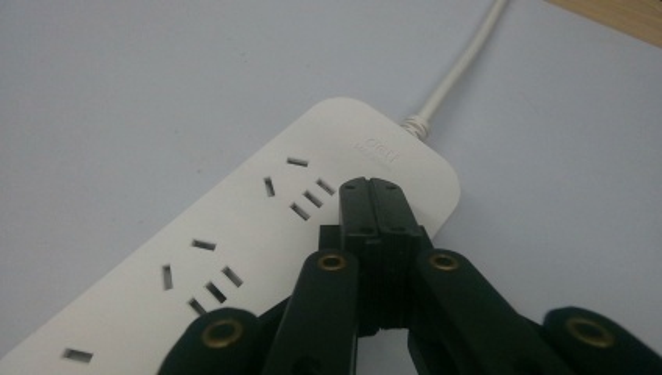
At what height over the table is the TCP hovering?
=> 3.1 cm
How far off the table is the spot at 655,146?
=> 0.0 cm
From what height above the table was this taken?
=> 13.4 cm
